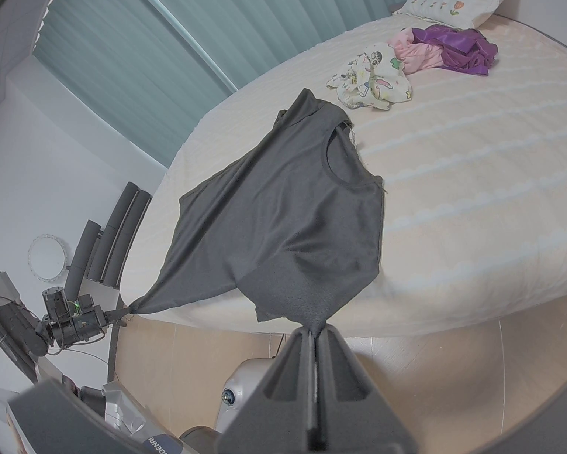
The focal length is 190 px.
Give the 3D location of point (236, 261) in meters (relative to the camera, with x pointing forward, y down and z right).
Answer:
(0.349, 0.063, -0.087)

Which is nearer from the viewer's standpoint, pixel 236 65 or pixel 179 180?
pixel 179 180

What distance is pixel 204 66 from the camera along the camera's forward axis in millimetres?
1316

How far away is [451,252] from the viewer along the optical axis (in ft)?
0.545

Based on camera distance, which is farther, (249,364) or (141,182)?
(141,182)

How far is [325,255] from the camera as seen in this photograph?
24.1cm

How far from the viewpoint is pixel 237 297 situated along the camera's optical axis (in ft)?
1.070

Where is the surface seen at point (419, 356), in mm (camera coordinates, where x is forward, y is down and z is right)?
(401, 379, 380)

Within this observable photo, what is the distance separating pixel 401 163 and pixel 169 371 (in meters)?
1.561

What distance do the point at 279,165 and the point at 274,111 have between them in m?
0.339

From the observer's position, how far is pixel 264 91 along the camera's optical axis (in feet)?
2.721

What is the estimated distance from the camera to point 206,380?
788 mm

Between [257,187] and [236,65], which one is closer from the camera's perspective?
[257,187]

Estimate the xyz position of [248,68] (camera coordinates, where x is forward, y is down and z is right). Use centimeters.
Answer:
(134.0, -133.2, -33.6)

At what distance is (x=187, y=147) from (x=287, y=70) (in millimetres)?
756

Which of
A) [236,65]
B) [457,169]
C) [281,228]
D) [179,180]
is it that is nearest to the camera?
[457,169]

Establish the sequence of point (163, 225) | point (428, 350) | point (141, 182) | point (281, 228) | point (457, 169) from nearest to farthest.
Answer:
point (457, 169)
point (281, 228)
point (428, 350)
point (163, 225)
point (141, 182)

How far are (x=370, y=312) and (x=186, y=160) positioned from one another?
110.5 cm

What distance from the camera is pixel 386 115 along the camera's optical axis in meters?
0.315

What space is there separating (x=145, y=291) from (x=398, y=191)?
30.17 inches

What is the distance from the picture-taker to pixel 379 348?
1.584 ft

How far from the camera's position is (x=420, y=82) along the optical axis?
11.91 inches

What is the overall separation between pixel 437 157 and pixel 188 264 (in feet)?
1.779
